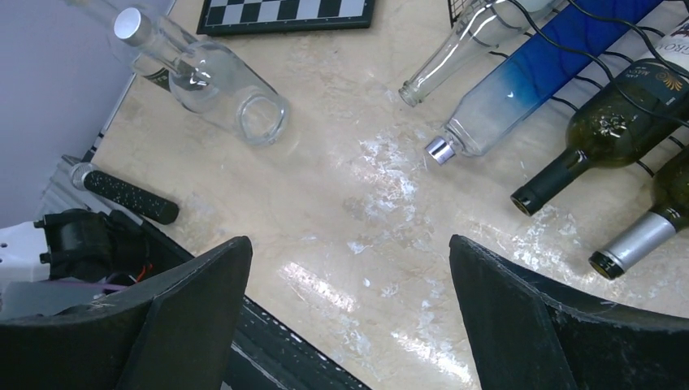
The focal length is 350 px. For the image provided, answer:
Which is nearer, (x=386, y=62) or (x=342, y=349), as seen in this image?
(x=342, y=349)

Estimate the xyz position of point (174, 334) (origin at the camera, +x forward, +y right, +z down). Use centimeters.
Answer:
(9.0, -4.5, 3.4)

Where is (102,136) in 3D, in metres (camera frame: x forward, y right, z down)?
(0.703, -0.500, -0.127)

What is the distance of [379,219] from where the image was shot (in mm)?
463

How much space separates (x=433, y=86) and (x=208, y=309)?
0.381m

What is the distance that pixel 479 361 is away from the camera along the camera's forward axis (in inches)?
4.68

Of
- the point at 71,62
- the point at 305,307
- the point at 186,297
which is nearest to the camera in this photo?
the point at 186,297

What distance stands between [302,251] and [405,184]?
16.9 centimetres

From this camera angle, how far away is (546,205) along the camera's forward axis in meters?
0.400

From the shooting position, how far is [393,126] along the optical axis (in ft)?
1.571

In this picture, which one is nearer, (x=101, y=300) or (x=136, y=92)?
(x=101, y=300)

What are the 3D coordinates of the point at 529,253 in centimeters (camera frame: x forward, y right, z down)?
(39.8, 20.2, 6.1)

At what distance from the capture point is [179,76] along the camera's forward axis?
38.7cm

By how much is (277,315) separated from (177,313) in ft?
1.375

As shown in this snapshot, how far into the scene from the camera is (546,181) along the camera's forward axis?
1.151 ft

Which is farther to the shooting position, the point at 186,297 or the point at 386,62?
the point at 386,62

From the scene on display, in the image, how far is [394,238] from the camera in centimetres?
45.1

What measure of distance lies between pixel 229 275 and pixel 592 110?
0.372 metres

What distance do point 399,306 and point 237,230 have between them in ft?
0.868

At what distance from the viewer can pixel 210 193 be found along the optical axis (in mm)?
560

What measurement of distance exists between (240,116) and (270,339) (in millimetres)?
301

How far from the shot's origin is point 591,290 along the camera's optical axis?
1.220 feet

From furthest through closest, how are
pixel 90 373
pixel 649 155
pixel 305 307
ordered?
1. pixel 305 307
2. pixel 649 155
3. pixel 90 373
